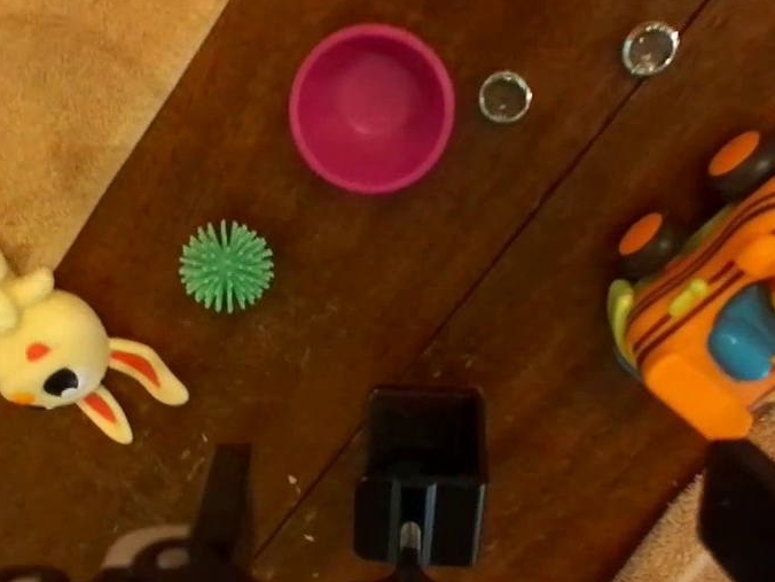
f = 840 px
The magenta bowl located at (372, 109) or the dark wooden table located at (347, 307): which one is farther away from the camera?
Between the magenta bowl located at (372, 109) and the dark wooden table located at (347, 307), the one lying at greater depth is the dark wooden table.
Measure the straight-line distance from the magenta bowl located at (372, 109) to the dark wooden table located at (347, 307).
The 3D distance between the magenta bowl located at (372, 109) and the dark wooden table located at (347, 307) comes to 93 mm.
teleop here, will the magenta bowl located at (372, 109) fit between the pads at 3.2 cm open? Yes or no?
no
